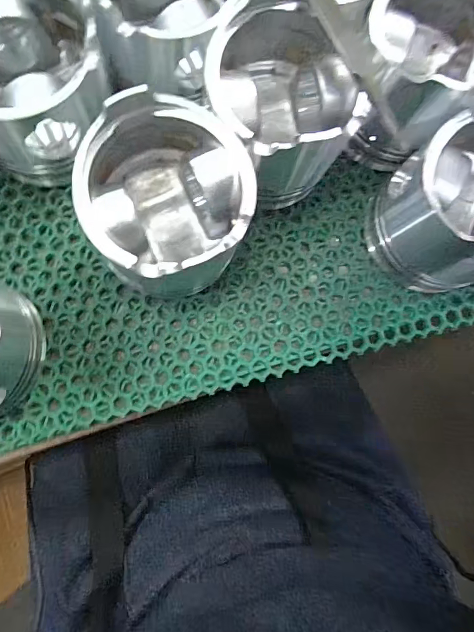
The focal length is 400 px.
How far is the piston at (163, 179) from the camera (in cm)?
23.8
